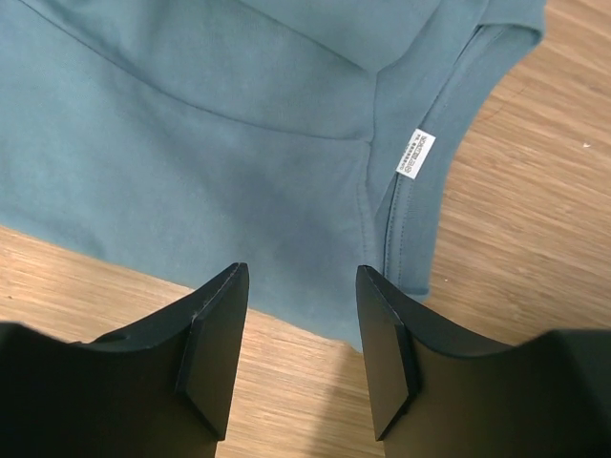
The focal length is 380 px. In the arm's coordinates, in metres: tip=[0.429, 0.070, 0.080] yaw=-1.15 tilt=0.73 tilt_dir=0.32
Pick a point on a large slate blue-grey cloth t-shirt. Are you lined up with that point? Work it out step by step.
Large slate blue-grey cloth t-shirt: at (185, 137)
Going straight down, the gripper lands at: (291, 243)
Offset right in the picture ~ -0.056 m
Offset up in the picture ~ 0.058 m
Picture right, in the arm's axes = (cos(yaw), sin(yaw)) = (cos(-1.15), sin(-1.15)) = (0.408, -0.913)
Picture up, in the arm's axes = (-sin(yaw), cos(yaw)) = (0.913, 0.408)
Move = offset right * picture right + offset up * picture up = -0.056 * (0.408, -0.913) + 0.058 * (0.913, 0.408) = (0.030, 0.075) m
Goal = tip + move = (0.429, 0.070) + (0.030, 0.075) = (0.459, 0.145) m
Distance to move = sqrt(0.030**2 + 0.075**2) = 0.081 m
Lined up (within 0.02 m)? 0.081 >= 0.02, so no
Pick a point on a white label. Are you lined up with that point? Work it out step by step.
White label: at (421, 142)
Going straight down, the gripper lands at: (291, 243)
Offset right in the picture ~ 0.071 m
Offset up in the picture ~ 0.057 m
Picture right, in the arm's axes = (cos(yaw), sin(yaw)) = (cos(-1.15), sin(-1.15)) = (0.408, -0.913)
Picture up, in the arm's axes = (-sin(yaw), cos(yaw)) = (0.913, 0.408)
Move = offset right * picture right + offset up * picture up = 0.071 * (0.408, -0.913) + 0.057 * (0.913, 0.408) = (0.081, -0.042) m
Goal = tip + move = (0.429, 0.070) + (0.081, -0.042) = (0.510, 0.028) m
Distance to move = sqrt(0.081**2 + (-0.042)**2) = 0.091 m
Lined up (within 0.02 m)? 0.091 >= 0.02, so no
